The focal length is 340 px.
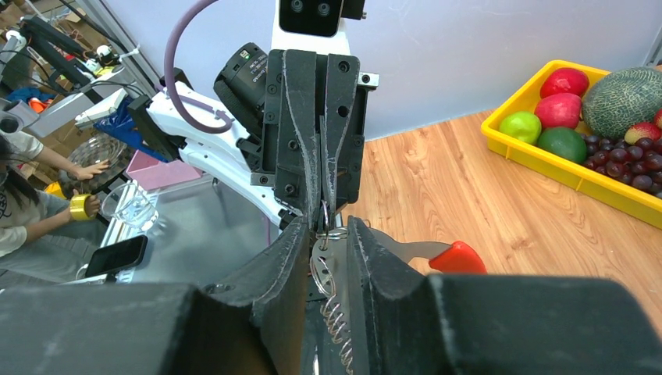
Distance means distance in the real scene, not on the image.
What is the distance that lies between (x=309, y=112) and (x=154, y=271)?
65.8 cm

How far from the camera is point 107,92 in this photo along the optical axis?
2.095ft

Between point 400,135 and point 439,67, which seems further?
point 400,135

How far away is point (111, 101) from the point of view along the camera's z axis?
0.701 m

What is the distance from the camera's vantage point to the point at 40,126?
604 millimetres

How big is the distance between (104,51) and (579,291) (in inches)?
53.34

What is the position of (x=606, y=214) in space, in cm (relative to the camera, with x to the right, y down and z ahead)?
(44.0, 4.6, 52.3)

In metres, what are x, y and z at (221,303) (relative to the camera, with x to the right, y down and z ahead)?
(-0.013, 0.015, 0.042)

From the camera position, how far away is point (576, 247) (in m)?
0.506

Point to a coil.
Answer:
(336, 331)

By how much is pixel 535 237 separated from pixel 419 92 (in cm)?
38.3

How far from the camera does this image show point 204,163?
1.660ft

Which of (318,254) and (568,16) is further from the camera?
(568,16)

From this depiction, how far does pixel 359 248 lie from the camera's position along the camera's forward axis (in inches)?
4.07

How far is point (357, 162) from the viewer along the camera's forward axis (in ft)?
0.795

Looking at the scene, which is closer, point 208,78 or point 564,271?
point 564,271

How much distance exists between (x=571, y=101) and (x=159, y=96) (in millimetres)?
676

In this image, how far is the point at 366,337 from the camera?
71mm
